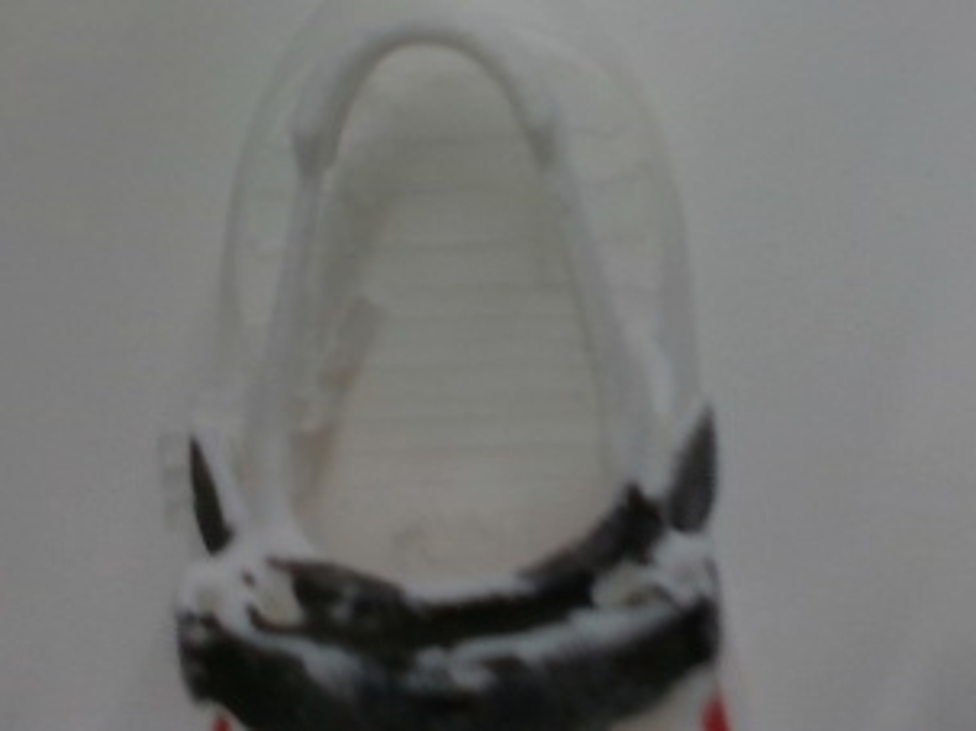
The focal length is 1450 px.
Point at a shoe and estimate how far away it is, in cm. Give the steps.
Pixel: (442, 391)
Endpoints: (207, 369), (693, 353)
Apparent size = √((693 - 207)² + (369 - 353)²) = 486 px
Actual size ≈ 5.4 cm
Depth = focal length × actual size / apparent size = 1450 × 5.4 / 486 = 16.1 cm
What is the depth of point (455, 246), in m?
0.161
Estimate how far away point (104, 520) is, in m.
0.165
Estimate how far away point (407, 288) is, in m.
0.162
